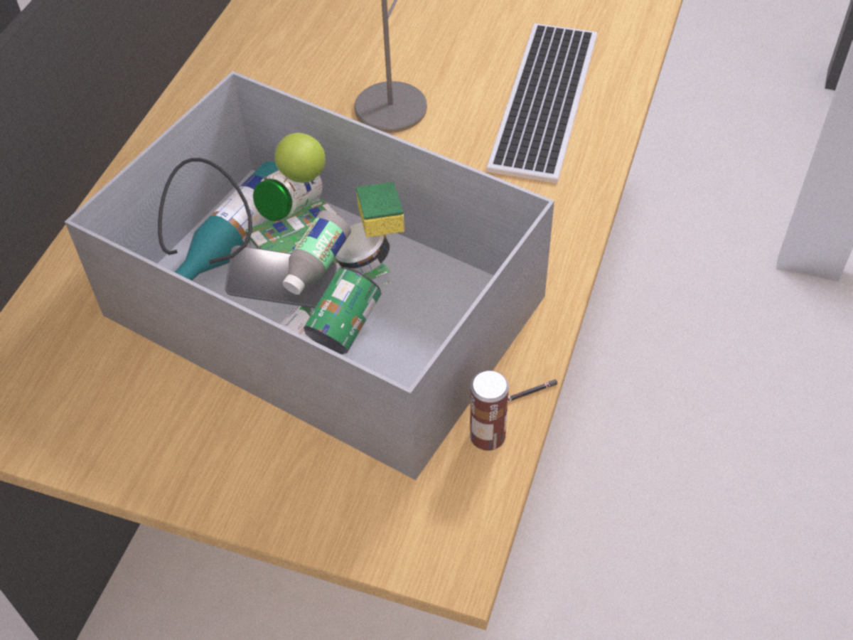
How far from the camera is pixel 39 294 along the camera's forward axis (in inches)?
70.66

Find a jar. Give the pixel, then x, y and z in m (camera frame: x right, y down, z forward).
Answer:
(284, 196), at (-0.225, -0.196, 1.719)

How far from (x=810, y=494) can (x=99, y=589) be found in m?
1.612

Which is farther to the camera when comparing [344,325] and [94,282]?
[94,282]

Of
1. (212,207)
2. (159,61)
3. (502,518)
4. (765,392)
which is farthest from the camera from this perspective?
(765,392)

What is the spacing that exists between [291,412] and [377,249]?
276 millimetres

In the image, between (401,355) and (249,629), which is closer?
(401,355)

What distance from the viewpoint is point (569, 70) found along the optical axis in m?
2.099

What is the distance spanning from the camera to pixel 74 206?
1909mm

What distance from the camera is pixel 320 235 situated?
1.593 m

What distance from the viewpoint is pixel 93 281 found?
5.542 ft

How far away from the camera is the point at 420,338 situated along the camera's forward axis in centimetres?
171.7

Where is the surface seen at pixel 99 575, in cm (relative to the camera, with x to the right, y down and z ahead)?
(-70.8, 55.3, 234.3)

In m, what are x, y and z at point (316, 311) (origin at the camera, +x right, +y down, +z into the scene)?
(-0.159, -0.013, 1.569)

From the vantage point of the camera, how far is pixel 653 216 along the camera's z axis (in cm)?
305.1

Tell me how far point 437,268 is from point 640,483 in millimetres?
977

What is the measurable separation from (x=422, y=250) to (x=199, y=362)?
419mm

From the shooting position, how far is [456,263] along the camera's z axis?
181.3cm
